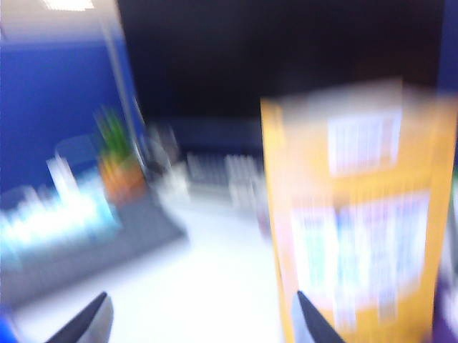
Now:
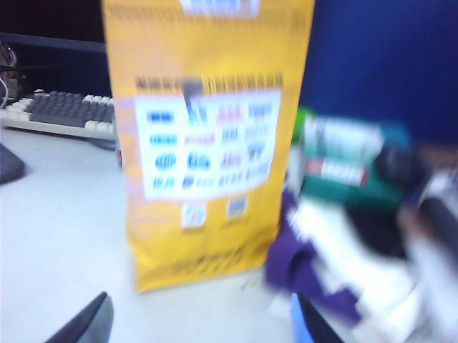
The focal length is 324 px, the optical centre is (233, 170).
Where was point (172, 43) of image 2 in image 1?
[323, 171]
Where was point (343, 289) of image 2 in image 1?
out of view
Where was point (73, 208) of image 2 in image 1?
[226, 273]
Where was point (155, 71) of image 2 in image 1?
[308, 193]
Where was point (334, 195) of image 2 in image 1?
out of view
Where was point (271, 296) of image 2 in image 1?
out of view
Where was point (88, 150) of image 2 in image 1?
[232, 212]
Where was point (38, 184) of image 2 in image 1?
[197, 247]
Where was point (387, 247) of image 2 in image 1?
out of view
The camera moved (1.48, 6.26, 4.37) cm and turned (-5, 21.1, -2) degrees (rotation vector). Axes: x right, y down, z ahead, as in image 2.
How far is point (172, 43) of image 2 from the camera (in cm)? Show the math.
In image 1: (323, 171)
Lens distortion: small
With the camera's turn undone = (323, 171) rotated by (5, -21.1, 2) degrees = (202, 144)
Shift in y = 144 − 43 = 101 px
Pixels from centre = 144 − 170 = -26 px
Depth = (focal length × move down − pixels from centre × move ahead) / shift = (324 × 6.26 − (-26) × 4.37) / 101 = (2028.24 − (-113.62)) / 101 = 2141.86 / 101 = 21.2 cm
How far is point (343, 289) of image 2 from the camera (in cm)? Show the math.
In image 1: out of view, so can't triangulate
Depth ≈ 28.6 cm
